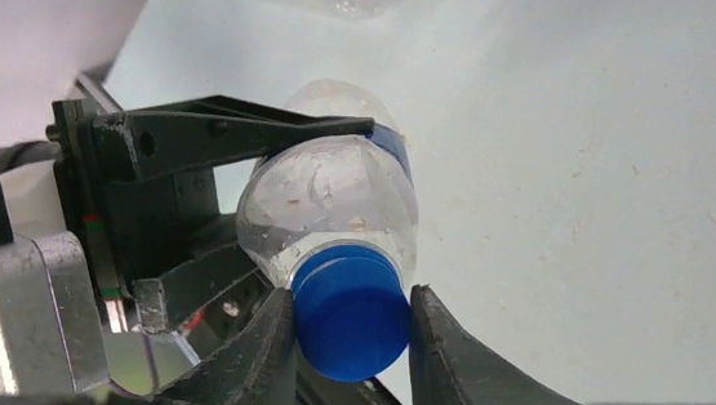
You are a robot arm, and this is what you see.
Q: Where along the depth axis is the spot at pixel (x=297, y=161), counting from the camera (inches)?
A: approx. 7.7 inches
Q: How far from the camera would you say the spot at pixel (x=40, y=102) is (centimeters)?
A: approx. 69.6 centimeters
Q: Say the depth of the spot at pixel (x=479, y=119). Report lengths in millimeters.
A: approx. 431 millimeters
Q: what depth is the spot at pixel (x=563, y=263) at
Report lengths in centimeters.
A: approx. 38.4 centimeters
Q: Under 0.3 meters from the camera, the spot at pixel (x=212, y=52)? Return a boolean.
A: false
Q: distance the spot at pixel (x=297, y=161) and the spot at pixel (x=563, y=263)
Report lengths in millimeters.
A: approx. 257 millimeters
